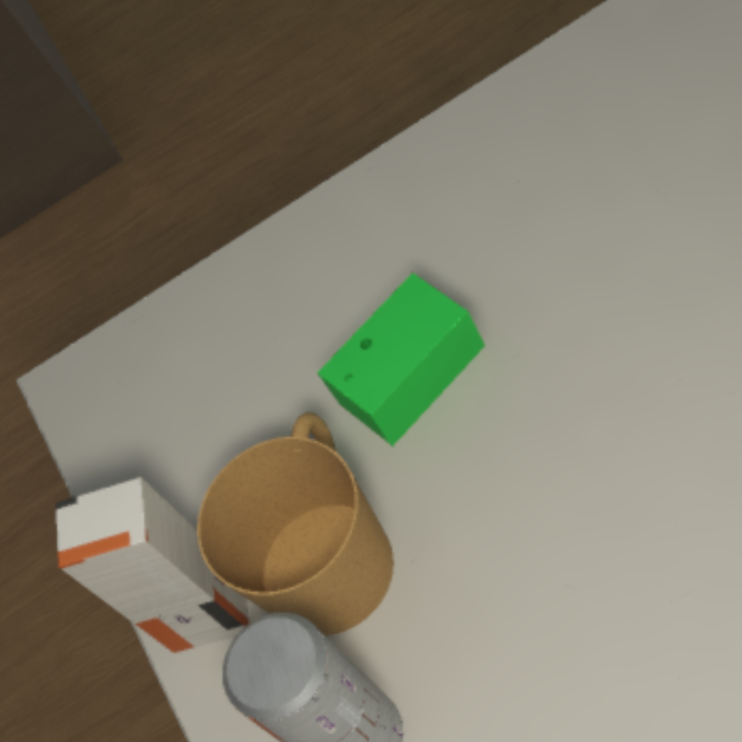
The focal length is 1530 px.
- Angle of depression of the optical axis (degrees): 56°
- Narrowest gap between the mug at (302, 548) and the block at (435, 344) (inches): 0.8 inches
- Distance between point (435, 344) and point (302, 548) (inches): 5.6 inches
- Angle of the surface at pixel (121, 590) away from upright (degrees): 0°
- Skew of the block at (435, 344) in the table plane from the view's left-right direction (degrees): 45°
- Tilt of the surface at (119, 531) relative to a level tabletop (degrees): 0°
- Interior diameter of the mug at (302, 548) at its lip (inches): 3.5 inches
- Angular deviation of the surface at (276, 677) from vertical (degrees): 90°
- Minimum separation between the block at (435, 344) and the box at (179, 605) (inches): 4.5 inches
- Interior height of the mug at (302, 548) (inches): 3.1 inches
